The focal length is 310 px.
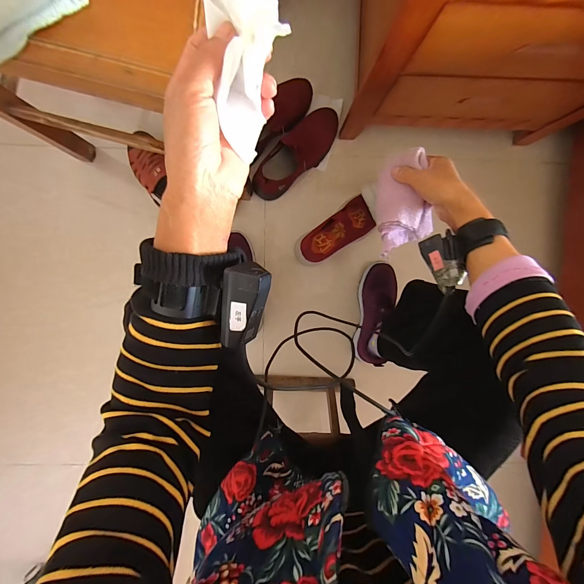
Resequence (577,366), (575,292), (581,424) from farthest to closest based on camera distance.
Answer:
1. (575,292)
2. (577,366)
3. (581,424)

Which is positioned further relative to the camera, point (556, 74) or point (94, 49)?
point (556, 74)

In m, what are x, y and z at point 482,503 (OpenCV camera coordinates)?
(0.211, 0.234, 0.346)

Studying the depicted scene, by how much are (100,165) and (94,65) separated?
0.50m

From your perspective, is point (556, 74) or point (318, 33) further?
point (318, 33)

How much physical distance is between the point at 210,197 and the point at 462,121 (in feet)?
2.09

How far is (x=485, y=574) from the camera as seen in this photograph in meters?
0.17

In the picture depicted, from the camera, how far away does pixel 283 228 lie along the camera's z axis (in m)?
0.75

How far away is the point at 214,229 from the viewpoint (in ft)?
0.77

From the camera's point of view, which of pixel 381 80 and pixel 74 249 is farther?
pixel 74 249

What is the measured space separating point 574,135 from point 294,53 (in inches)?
24.44

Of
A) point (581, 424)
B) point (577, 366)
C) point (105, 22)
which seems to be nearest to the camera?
point (581, 424)

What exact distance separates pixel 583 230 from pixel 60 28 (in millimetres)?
911

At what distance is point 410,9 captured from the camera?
35.5 centimetres

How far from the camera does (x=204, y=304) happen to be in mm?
248

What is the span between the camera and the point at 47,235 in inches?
27.60

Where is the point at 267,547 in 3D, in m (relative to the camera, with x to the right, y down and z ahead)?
(-0.018, 0.187, 0.229)

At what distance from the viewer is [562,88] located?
20.31 inches

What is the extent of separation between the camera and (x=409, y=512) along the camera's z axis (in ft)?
0.72

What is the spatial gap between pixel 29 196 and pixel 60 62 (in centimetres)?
55.1

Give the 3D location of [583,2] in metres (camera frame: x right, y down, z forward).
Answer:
(0.321, -0.319, 0.344)

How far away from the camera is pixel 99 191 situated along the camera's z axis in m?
0.73

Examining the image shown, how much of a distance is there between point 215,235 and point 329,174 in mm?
574
